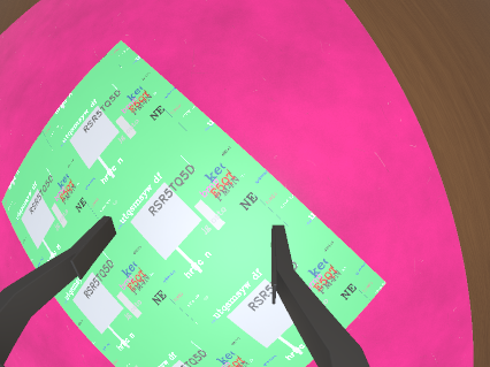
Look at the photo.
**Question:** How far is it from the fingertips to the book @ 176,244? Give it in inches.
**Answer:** That's about 0.7 inches.

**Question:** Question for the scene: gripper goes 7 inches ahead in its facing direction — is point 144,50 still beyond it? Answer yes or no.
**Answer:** no

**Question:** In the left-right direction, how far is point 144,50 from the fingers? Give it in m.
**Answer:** About 0.050 metres left, I think.

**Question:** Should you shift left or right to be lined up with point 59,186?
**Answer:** Left, as far as I can tell.

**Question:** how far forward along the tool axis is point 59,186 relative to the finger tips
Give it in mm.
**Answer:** Roughly 18 millimetres ahead of the tips.

